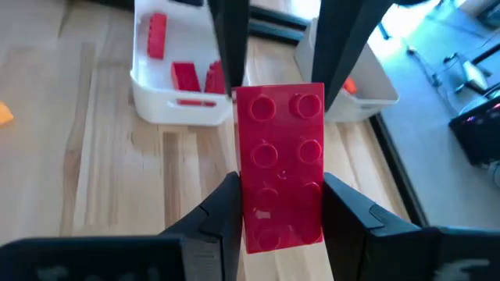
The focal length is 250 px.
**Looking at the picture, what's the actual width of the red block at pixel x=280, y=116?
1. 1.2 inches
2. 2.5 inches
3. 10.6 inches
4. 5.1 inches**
1

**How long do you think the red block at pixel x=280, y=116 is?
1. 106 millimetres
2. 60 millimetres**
2

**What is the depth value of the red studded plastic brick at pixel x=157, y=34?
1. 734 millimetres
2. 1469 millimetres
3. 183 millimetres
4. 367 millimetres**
4

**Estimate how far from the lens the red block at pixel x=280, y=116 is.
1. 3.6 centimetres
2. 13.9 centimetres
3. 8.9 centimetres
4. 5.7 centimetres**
3

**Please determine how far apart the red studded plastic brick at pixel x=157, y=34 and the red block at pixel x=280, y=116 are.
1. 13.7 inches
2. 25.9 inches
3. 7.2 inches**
1

